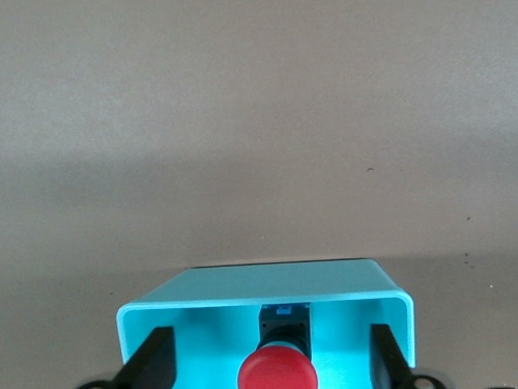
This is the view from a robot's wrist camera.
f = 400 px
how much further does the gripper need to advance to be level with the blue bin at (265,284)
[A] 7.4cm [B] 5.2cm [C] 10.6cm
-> B
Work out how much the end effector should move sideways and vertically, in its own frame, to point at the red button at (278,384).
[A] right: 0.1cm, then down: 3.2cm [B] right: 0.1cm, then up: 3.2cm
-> A
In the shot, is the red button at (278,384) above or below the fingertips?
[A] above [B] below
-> B
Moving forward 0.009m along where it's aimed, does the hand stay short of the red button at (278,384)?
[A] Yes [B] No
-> A
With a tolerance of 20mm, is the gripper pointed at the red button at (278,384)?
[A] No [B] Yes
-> A
